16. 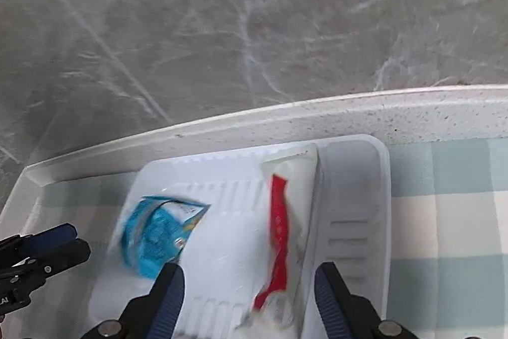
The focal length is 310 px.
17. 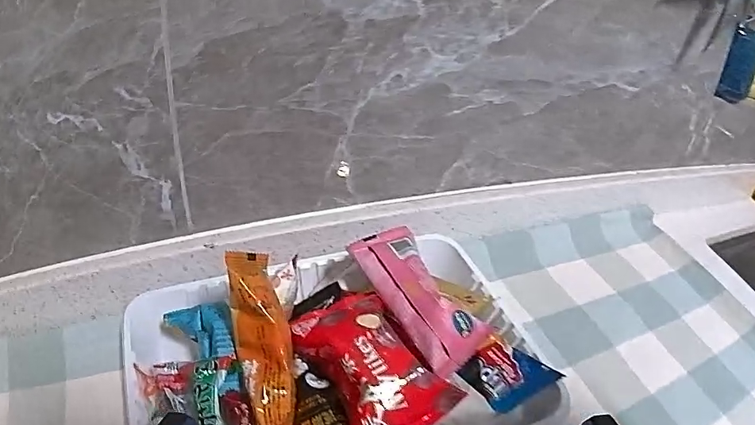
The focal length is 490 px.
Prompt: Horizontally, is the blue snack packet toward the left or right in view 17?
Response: Right

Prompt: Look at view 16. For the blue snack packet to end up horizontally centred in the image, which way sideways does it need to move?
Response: Right

